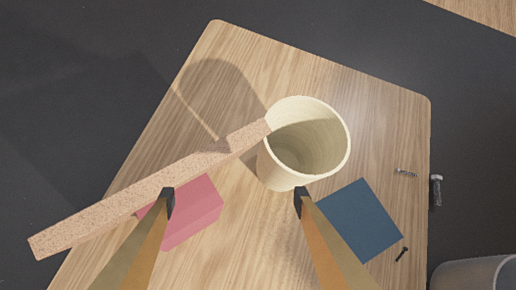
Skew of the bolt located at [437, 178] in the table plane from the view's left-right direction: 75°
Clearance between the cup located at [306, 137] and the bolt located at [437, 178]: 7 in
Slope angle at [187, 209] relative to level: 0°
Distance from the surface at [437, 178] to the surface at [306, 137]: 8 in
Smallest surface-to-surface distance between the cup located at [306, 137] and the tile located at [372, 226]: 1 in
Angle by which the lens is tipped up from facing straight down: 26°
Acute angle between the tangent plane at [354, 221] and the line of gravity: 90°
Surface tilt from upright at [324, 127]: 7°
